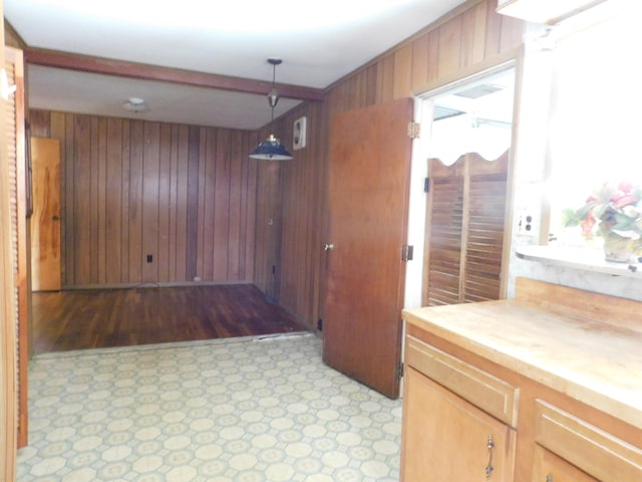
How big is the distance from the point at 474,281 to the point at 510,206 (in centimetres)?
53

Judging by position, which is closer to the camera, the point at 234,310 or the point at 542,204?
the point at 542,204

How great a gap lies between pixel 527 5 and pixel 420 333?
131cm

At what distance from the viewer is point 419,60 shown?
2.61 m

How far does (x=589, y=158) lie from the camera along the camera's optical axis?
1646 mm

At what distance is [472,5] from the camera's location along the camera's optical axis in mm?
2146

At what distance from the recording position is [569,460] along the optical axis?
3.28 ft

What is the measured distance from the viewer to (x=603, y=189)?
142 cm

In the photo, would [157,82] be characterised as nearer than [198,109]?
Yes

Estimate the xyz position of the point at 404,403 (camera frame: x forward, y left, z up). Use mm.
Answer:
(1626, -328, -635)

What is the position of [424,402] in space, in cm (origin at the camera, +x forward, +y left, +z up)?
(151, -38, -59)

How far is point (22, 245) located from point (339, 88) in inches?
106

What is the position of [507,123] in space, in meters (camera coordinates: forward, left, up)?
(4.24, -1.90, 1.20)

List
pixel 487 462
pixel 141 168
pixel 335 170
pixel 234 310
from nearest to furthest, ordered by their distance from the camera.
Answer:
pixel 487 462 → pixel 335 170 → pixel 234 310 → pixel 141 168

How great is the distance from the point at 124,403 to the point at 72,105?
4.15 metres

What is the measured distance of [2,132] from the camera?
3.29 ft

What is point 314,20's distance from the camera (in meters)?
2.48

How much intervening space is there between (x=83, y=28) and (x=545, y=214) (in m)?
3.00

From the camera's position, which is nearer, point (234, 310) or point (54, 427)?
point (54, 427)

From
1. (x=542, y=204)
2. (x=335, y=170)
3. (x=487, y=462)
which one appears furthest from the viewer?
(x=335, y=170)

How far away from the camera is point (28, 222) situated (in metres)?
3.45

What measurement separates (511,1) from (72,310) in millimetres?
4947

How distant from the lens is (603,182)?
1.43m
